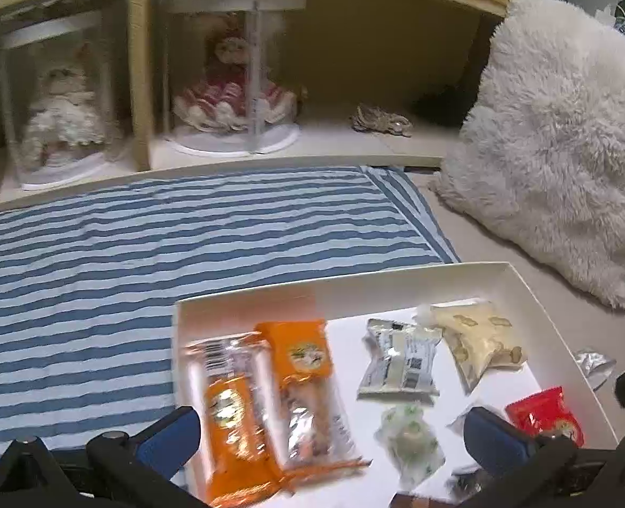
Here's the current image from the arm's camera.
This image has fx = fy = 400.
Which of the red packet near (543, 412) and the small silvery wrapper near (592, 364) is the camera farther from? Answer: In this photo, of the red packet near (543, 412) and the small silvery wrapper near (592, 364), the more distant one is the small silvery wrapper.
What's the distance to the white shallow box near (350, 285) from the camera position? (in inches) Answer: The camera is separated from the white shallow box near (350, 285) by 13.3in.
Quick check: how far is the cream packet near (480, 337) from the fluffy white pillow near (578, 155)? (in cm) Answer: Taking depth into account, the cream packet near (480, 337) and the fluffy white pillow near (578, 155) are 27.6cm apart.
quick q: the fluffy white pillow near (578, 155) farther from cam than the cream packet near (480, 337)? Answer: Yes.
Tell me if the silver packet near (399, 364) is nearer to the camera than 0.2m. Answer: No.
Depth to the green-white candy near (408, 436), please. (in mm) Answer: The range from the camera to the green-white candy near (408, 436) is 258mm.
